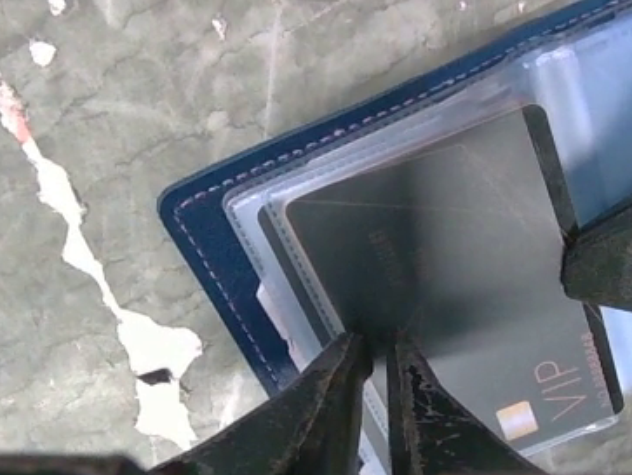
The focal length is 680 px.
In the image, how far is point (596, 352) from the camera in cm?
15.5

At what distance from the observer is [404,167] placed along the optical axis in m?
0.13

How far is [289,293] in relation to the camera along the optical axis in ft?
0.48

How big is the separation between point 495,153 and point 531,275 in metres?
0.03

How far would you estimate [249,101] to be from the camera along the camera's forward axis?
0.442 ft

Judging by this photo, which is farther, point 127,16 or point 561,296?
point 561,296

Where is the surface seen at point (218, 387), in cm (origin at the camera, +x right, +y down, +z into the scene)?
(-2.2, 3.4, 15.8)

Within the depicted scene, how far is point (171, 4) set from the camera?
12.6 centimetres

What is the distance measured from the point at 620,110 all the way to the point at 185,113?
0.09 metres

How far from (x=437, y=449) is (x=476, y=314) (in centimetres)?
7.0

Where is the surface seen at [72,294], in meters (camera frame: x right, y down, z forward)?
(-0.049, 0.012, 0.143)

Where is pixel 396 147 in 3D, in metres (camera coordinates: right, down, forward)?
(0.016, -0.018, 0.133)

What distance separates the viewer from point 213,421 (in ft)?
0.53

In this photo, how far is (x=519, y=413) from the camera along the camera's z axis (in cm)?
16.1

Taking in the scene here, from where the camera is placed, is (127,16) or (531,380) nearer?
(127,16)

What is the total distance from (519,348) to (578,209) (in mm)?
35

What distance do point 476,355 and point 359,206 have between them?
1.81 inches

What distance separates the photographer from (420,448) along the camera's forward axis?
0.268 ft

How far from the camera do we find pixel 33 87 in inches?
5.03

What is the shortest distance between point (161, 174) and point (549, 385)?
100 millimetres

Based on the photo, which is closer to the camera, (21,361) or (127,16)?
(127,16)
